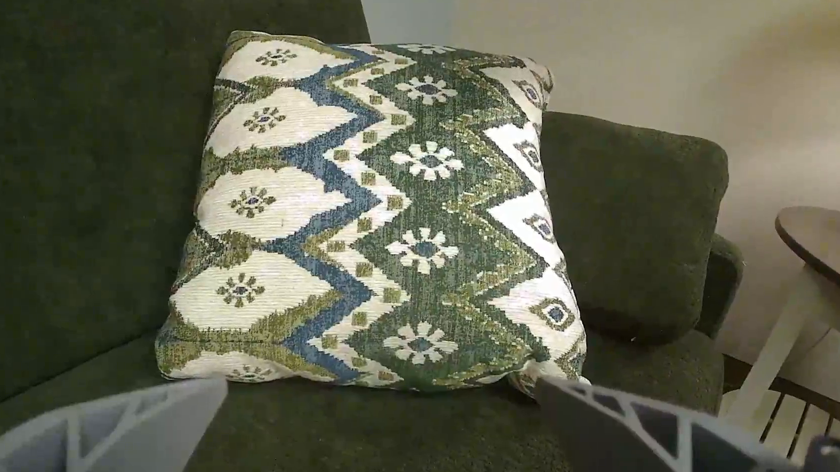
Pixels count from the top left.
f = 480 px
(1) Horizontally in the photo, is the path from the plain dark green cushion seen at <635, 193> to the pillow seen at <373, 245> to the right or to the left?
Solution: Left
(2) Robot gripper fingers open to 20 centimetres: is the pillow seen at <373, 245> too wide to fit between them? Write 1 for yes and 0 for no.
Solution: 1
